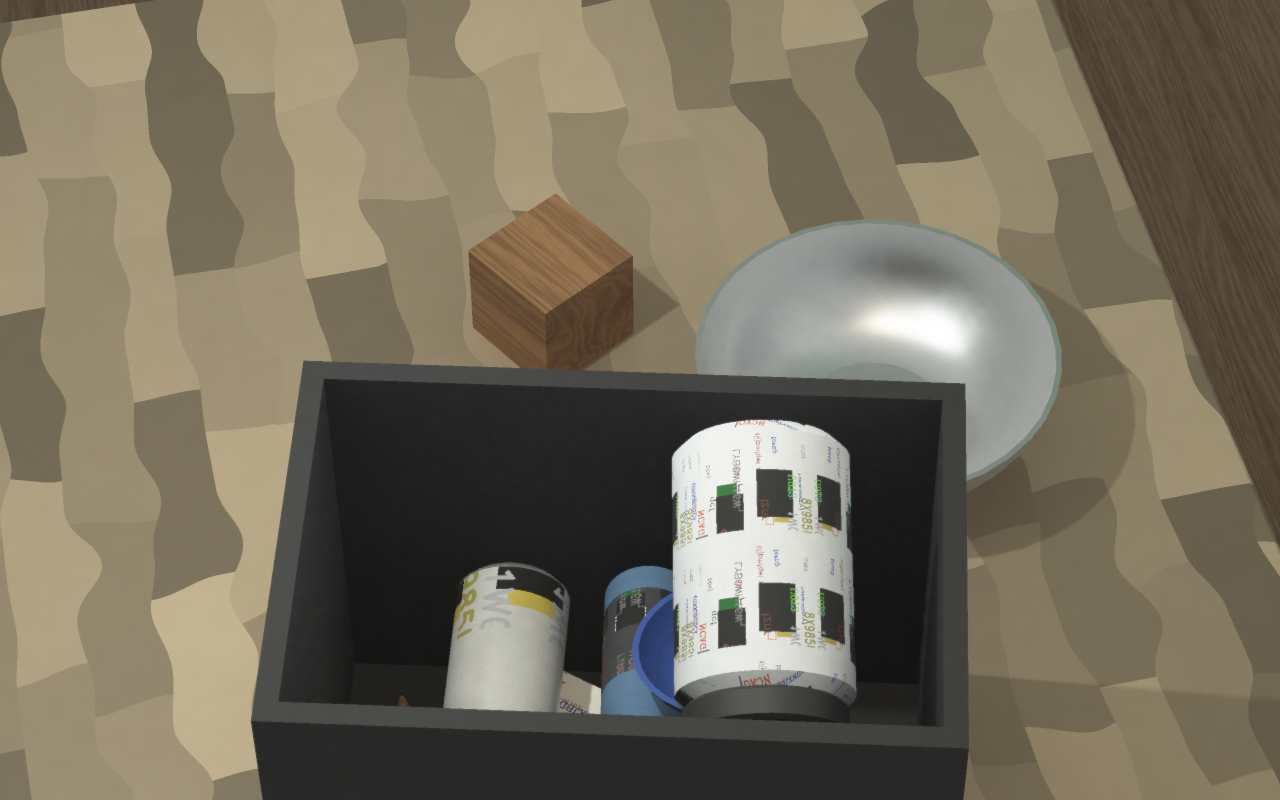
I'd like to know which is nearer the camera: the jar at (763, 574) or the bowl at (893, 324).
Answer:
The jar
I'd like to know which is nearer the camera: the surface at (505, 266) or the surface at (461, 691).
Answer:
The surface at (461, 691)
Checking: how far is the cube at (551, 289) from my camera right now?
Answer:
~6.2 feet
